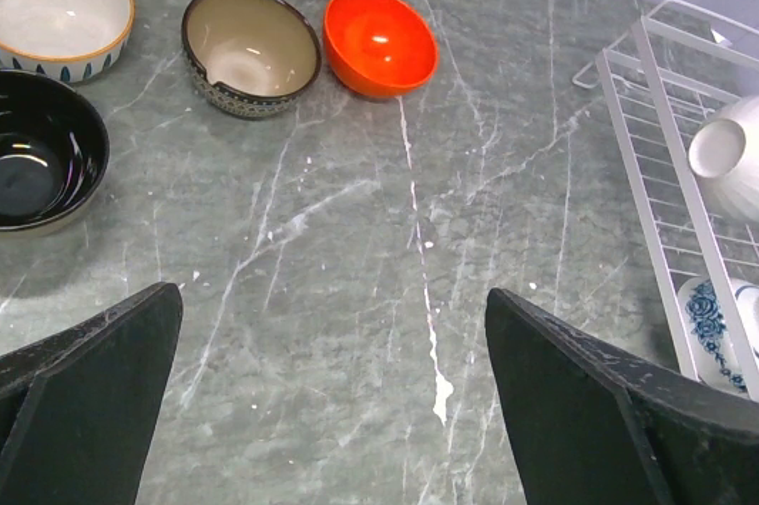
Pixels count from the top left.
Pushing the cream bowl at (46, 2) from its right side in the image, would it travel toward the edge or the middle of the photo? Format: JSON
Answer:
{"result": "the edge"}
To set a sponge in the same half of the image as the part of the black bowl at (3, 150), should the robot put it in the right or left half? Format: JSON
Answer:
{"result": "left"}
